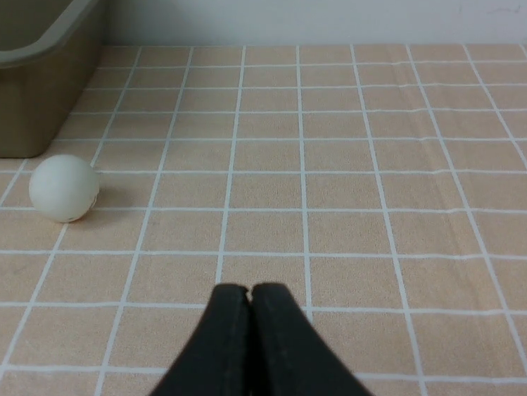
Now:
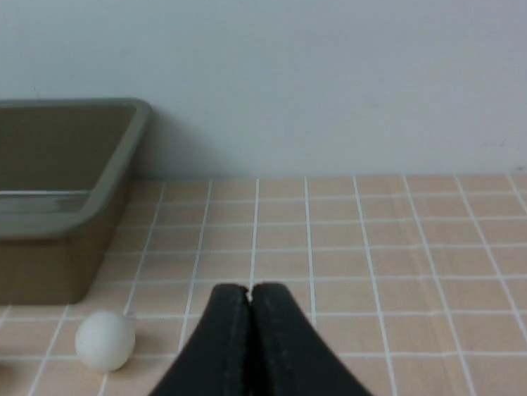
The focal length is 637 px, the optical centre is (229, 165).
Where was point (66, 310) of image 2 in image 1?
[23, 164]
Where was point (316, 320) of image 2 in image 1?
[306, 178]
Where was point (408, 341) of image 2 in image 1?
[409, 199]
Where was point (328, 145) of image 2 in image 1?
[324, 8]
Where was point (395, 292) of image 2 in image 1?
[395, 153]
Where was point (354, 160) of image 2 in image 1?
[353, 26]
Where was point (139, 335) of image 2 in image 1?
[104, 189]
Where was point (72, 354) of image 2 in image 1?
[27, 205]
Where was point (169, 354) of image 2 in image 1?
[137, 208]
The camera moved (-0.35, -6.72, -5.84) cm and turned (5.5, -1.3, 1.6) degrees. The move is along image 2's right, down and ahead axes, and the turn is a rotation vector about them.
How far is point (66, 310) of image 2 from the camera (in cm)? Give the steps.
Same point in image 1: (23, 164)
Lens distortion: small
Corrected for the turn = (23, 164) rotated by (-5.5, 1.3, -1.6) degrees = (39, 231)
Shift in y = 231 - 310 = -79 px
Pixels from centre = 231 - 165 = 66 px
Depth = (focal length * move down - pixels from centre * move ahead) / shift = (637 * (-6.72) - 66 * (-5.84)) / (-79) = (-4280.64 - (-385.44)) / (-79) = -3895.2 / (-79) = 49.3 cm
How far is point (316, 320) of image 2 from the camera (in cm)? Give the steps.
Same point in image 1: (306, 178)
Lens distortion: small
Corrected for the turn = (306, 178) rotated by (-5.5, 1.3, -1.6) degrees = (322, 237)
Shift in y = 237 - 320 = -83 px
Pixels from centre = 237 - 165 = 72 px
Depth = (focal length * move down - pixels from centre * move ahead) / shift = (637 * (-6.72) - 72 * (-5.84)) / (-83) = (-4280.64 - (-420.48)) / (-83) = -3860.16 / (-83) = 46.5 cm
